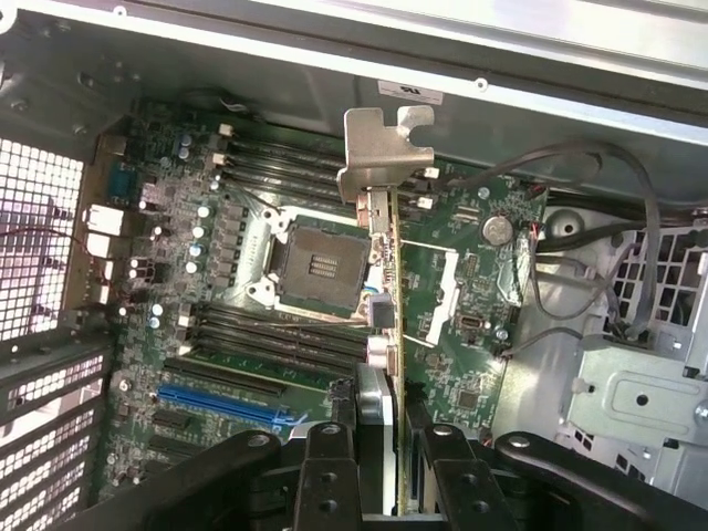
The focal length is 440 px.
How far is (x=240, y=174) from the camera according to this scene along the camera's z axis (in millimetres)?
311

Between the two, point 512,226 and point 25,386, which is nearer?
point 25,386

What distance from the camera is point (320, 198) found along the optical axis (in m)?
0.310

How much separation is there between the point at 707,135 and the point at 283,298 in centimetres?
24.8

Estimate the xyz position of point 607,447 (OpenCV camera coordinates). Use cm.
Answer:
(16.3, 11.3, 27.5)

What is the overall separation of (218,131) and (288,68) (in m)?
0.126

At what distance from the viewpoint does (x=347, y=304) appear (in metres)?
0.311

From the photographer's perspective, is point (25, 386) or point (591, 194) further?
point (591, 194)

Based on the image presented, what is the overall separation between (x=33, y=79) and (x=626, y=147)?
0.275 m

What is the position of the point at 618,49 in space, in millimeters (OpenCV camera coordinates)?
(189, -158, 306)

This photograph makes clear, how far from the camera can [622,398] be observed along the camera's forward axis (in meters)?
0.228

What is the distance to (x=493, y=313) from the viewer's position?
308 millimetres

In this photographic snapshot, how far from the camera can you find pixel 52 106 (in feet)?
0.724

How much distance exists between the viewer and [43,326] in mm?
277

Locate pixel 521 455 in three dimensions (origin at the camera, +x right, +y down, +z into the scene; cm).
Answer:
(3.8, 4.2, 9.8)

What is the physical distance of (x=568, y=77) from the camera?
0.157 metres

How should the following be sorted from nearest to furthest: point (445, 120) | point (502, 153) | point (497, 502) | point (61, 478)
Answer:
point (497, 502) < point (445, 120) < point (502, 153) < point (61, 478)

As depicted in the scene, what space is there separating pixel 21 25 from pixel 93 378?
0.745 feet

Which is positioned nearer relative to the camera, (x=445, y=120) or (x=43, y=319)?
(x=445, y=120)

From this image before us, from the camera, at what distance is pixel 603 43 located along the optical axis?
306mm

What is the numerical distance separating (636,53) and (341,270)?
260 millimetres

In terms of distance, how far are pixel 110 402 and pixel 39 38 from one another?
0.822ft

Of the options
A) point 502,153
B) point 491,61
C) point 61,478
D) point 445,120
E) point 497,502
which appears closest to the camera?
point 497,502
